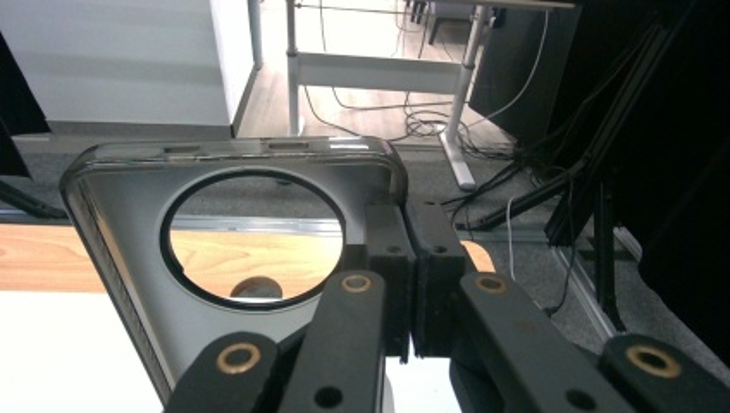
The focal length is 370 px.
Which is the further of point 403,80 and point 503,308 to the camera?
point 403,80

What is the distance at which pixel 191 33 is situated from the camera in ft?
4.762

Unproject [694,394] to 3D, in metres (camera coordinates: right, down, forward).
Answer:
(0.043, 0.024, 0.048)

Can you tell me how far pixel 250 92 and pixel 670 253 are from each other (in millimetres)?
2060

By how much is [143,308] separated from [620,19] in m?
1.562

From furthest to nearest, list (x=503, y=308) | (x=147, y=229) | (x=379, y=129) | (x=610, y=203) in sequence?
(x=379, y=129) → (x=610, y=203) → (x=147, y=229) → (x=503, y=308)

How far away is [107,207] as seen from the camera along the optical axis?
10.2 centimetres

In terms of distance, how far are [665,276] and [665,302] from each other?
79 millimetres

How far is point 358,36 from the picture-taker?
2951mm

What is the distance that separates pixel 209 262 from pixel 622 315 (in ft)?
4.296

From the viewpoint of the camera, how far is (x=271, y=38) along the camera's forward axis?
287.8 cm

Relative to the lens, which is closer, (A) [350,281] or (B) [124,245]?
(A) [350,281]

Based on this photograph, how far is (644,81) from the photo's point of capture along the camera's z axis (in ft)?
3.233

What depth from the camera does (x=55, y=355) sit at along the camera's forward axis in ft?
0.926

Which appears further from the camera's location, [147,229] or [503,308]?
[147,229]

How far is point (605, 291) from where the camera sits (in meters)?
1.176

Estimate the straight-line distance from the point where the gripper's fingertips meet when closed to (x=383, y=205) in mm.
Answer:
11

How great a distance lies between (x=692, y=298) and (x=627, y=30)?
86.7cm

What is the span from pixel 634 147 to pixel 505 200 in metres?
0.528

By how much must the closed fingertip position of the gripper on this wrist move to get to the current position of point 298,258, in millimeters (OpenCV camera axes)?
(-79, 48, 291)

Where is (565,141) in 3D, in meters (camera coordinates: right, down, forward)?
(0.748, -0.241, 1.375)

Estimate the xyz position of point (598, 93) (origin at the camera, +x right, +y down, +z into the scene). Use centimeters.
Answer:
(78.0, -37.7, 123.1)

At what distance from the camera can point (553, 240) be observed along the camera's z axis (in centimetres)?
137.7

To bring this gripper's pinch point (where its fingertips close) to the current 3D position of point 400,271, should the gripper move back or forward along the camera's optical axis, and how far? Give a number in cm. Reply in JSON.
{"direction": "back", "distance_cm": 3.4}

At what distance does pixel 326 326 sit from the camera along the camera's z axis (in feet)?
0.197

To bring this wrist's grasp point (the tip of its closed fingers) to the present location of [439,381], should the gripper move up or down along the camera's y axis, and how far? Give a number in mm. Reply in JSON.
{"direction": "down", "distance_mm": 130}

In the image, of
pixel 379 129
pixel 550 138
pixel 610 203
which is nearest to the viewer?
pixel 610 203
